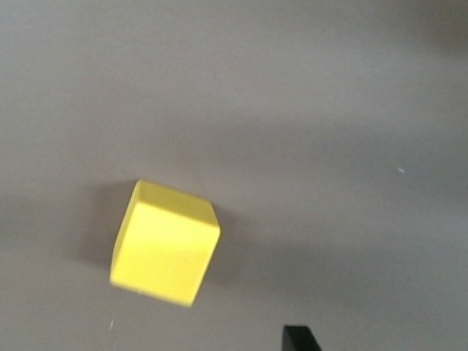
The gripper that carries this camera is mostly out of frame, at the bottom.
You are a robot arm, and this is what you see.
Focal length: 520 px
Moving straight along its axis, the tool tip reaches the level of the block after 126 millimeters.
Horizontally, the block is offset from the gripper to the right.
